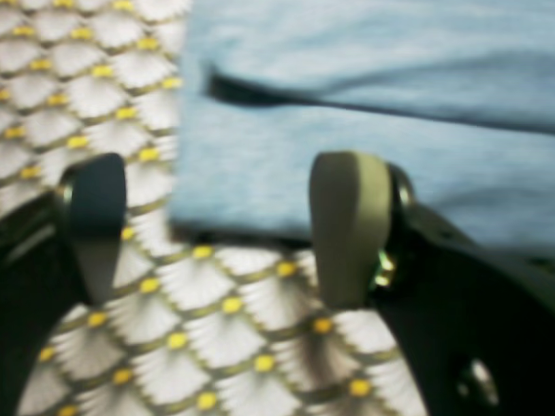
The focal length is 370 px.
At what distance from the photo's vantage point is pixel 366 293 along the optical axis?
8.9 cm

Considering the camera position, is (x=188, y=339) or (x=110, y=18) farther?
(x=110, y=18)

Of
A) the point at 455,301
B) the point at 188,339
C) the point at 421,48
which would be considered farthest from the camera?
the point at 421,48

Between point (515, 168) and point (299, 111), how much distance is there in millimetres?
95

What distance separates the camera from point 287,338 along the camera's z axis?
15.8cm

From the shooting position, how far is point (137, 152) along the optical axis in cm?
17.7

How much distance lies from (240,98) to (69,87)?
0.305ft

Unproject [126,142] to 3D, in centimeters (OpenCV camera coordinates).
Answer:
(-7.7, -3.3, 17.7)

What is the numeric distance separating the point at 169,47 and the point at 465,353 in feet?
0.608

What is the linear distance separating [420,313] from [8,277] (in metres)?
0.080

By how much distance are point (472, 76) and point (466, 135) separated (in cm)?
2.9

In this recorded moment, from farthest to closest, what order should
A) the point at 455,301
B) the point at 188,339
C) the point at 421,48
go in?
1. the point at 421,48
2. the point at 188,339
3. the point at 455,301

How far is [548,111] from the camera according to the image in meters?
0.177

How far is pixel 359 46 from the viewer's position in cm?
18.7

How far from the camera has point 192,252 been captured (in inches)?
6.55

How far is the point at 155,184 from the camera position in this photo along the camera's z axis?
0.568 ft

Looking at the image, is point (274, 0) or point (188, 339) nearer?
point (188, 339)

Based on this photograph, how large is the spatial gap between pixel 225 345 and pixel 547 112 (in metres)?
0.172

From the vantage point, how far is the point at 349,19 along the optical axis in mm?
191

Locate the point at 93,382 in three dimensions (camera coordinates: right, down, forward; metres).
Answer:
(-0.081, 0.077, 0.153)

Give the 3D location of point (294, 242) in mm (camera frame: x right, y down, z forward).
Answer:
(7, 15, 168)

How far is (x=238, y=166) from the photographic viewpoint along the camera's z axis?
0.175 m

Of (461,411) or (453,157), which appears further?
(453,157)
